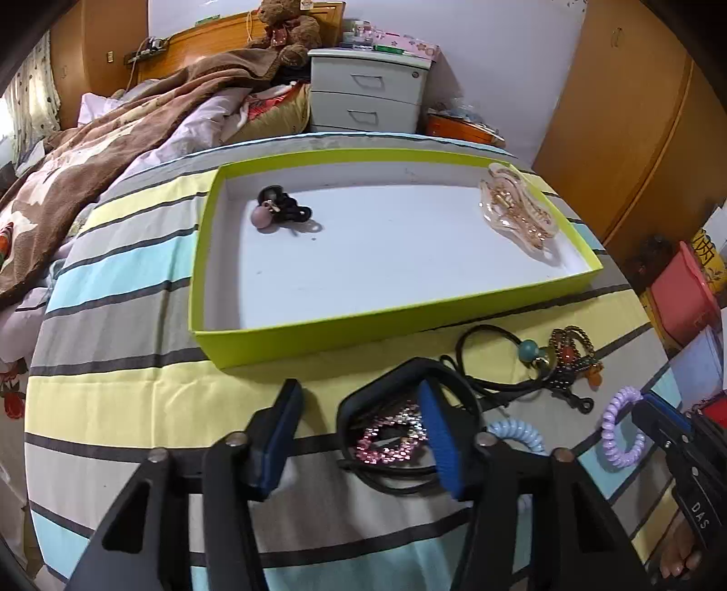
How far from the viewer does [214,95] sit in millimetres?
501

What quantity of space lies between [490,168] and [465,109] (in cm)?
110.1

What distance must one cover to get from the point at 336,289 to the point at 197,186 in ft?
0.599

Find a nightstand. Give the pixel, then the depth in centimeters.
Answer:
(368,96), 73.0 centimeters

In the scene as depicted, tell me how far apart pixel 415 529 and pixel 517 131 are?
60.77 inches

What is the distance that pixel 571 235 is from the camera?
0.186 meters

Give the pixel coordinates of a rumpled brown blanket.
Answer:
[113, 150]

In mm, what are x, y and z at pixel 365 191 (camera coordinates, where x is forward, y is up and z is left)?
(215, 100, -5)

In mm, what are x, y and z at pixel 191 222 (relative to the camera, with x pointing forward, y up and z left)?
(181, 70, 130)

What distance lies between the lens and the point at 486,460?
0.220 ft

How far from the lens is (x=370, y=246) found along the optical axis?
0.178m

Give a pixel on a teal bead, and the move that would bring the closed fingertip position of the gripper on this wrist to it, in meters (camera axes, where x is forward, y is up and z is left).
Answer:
(527, 350), offset (0.009, 0.013, -0.097)

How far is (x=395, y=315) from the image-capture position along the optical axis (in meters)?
0.121

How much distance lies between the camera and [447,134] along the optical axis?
97.3 centimetres

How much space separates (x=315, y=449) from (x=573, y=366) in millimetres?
157

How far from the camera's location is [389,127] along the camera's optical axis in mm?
815

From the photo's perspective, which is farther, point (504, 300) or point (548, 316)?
point (548, 316)

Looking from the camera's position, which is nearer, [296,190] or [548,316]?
[548,316]

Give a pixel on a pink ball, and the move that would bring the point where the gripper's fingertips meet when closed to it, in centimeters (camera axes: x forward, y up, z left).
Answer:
[262, 217], offset (4.0, 9.8, 6.4)

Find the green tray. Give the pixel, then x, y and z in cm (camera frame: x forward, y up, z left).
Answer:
(317,337), at (12.0, -1.0, 1.8)

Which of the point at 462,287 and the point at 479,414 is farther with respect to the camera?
the point at 462,287

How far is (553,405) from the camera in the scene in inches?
5.17
